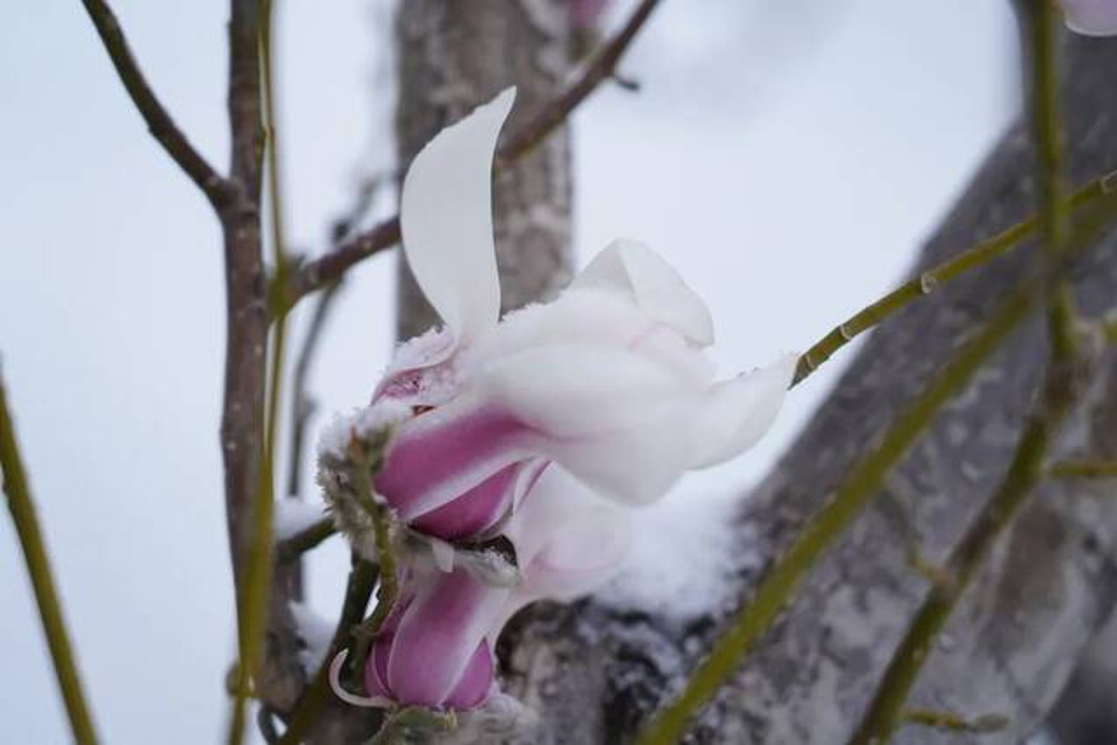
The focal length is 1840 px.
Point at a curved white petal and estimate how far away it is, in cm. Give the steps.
Location: (456, 220)
Opposite edges: (456, 337), (463, 119)
Apparent size = √((463 − 456)² + (337 − 119)²) = 218 px
Actual size ≈ 5.0 cm
Depth = focal length × actual size ÷ apparent size = 1840 × 5.0 ÷ 218 = 42.2 cm
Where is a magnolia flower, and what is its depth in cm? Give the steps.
Location: (545, 365)
Opposite edges: (405, 253), (712, 463)
Apparent size = √((712 − 405)² + (463 − 253)²) = 372 px
Actual size ≈ 8.3 cm
Depth = focal length × actual size ÷ apparent size = 1840 × 8.3 ÷ 372 = 41.1 cm
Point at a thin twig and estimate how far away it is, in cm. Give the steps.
Location: (938, 280)
Opposite edges: (794, 377), (1109, 175)
Apparent size = √((1109 − 794)² + (377 − 175)²) = 374 px
Actual size ≈ 8.6 cm
Depth = focal length × actual size ÷ apparent size = 1840 × 8.6 ÷ 374 = 42.3 cm
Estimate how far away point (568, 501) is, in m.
0.441
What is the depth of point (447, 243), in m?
0.424
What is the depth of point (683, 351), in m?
0.401
